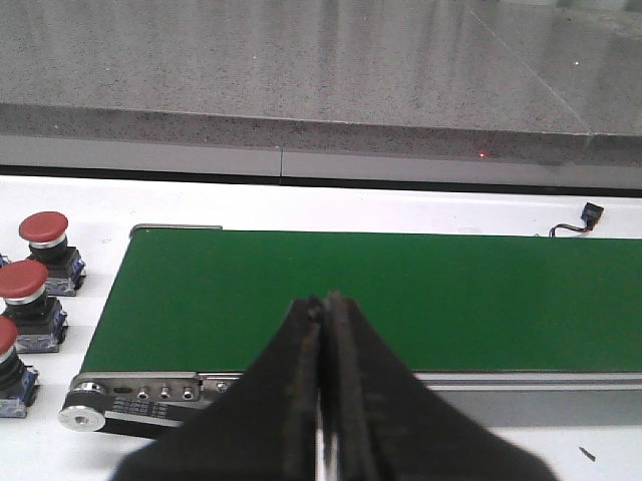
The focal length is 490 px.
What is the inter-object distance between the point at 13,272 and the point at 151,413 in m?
0.166

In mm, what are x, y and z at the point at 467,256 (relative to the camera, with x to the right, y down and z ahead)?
(130, 34, 441)

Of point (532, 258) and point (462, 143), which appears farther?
point (462, 143)

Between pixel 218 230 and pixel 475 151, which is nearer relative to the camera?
pixel 218 230

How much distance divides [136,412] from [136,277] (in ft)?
0.378

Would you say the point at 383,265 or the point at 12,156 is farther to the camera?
the point at 12,156

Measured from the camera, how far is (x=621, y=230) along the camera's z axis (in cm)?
60.9

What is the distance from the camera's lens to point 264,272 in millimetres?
407

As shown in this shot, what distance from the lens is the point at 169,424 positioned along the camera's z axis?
31.4 cm

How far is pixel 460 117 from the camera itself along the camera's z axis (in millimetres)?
612

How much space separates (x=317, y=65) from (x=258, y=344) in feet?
1.562

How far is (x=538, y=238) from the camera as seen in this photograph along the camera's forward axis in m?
0.468

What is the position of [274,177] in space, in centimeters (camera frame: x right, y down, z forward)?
(-6.2, -5.2, 63.6)

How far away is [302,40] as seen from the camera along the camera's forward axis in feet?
2.595

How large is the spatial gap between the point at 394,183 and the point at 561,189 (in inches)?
8.97

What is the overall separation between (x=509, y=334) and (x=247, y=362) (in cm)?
19.6

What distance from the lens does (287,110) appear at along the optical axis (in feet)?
1.922

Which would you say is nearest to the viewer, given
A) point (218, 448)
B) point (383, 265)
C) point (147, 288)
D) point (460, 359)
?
point (218, 448)

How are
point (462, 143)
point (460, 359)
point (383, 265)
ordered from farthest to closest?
point (462, 143) > point (383, 265) > point (460, 359)

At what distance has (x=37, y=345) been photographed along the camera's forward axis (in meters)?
0.403

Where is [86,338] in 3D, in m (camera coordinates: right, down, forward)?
(-0.202, 0.103, 0.426)

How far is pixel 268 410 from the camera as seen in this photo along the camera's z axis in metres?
0.070

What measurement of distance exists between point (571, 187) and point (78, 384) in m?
0.623
